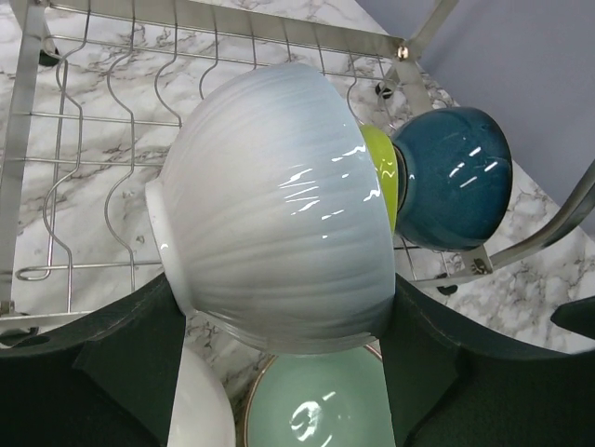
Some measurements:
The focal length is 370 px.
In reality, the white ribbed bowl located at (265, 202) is 7.0 centimetres wide.
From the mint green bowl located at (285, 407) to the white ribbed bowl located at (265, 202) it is 24.7 centimetres.
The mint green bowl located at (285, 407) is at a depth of 29.3 centimetres.
